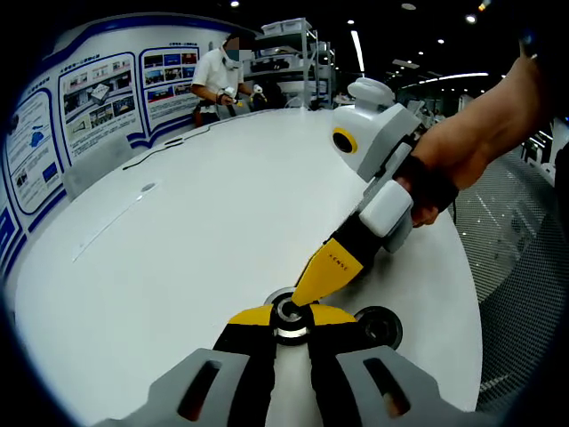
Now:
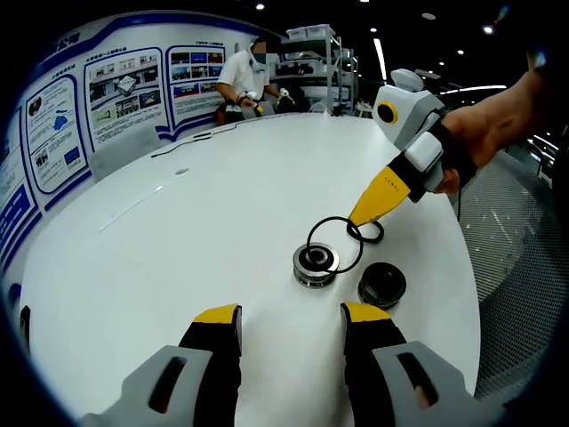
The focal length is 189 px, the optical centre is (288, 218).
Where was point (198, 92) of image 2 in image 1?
[173, 95]
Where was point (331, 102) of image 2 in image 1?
[308, 97]
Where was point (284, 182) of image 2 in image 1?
[254, 196]
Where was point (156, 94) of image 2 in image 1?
[129, 101]
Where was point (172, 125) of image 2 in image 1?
[147, 131]
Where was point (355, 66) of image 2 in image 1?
[332, 59]
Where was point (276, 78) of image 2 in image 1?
[251, 75]
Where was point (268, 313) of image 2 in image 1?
hidden
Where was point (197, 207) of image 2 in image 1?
[159, 235]
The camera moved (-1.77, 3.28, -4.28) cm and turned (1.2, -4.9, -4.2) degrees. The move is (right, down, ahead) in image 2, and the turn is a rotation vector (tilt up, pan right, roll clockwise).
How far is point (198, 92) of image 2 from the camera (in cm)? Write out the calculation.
In image 1: (173, 95)
Lens distortion: too large to triangulate
Depth by eye ≈ 183.1 cm
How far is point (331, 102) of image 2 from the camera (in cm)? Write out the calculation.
In image 1: (308, 97)
Lens distortion: too large to triangulate
Depth by eye ≈ 200.2 cm
